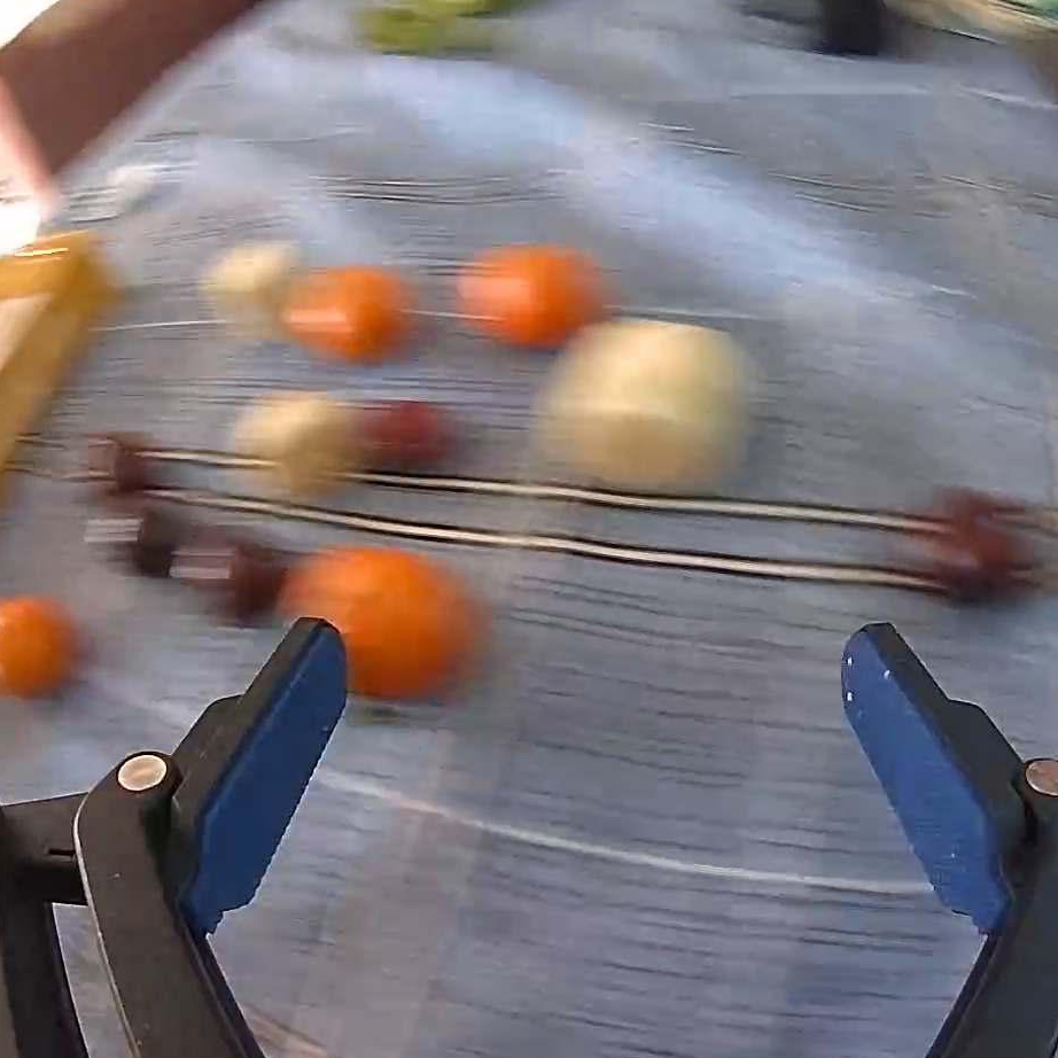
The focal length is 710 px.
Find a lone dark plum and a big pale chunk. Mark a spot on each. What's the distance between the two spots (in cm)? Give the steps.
Lone dark plum: pixel (975, 544), depth ≈ 13.4 cm
Big pale chunk: pixel (648, 401), depth ≈ 16.0 cm
Offset in the image plane ≈ 7.6 cm
Depth offset = 16.0 - 13.4 = 2.6 cm
Straight-line distance = √(offset in the image plane² + depth offset²) = √(7.6² + 2.6²) = 8.0 cm
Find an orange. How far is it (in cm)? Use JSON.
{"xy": [384, 619], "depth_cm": 14.8}
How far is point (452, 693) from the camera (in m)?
0.157
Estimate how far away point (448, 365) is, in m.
0.226
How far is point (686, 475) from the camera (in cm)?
17.0
